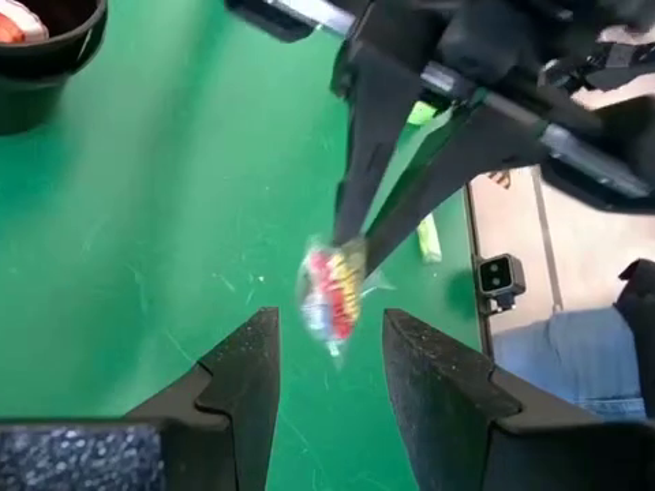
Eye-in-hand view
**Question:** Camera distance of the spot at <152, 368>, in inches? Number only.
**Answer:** 12.5

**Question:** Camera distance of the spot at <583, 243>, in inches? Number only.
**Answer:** 98.2

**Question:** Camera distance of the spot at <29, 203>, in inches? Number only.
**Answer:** 12.1

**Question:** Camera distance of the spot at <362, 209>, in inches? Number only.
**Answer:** 6.3

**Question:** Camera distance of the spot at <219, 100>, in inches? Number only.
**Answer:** 17.7

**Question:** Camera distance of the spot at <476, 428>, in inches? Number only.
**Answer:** 2.5

